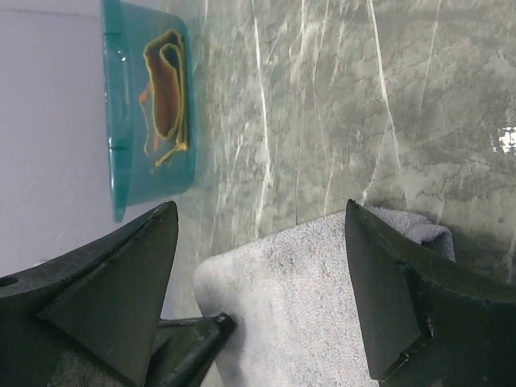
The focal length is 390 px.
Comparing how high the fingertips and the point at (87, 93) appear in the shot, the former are lower.
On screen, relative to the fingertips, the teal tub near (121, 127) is higher.
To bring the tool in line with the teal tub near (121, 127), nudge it left.
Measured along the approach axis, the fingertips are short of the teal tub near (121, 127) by 17.2 cm.
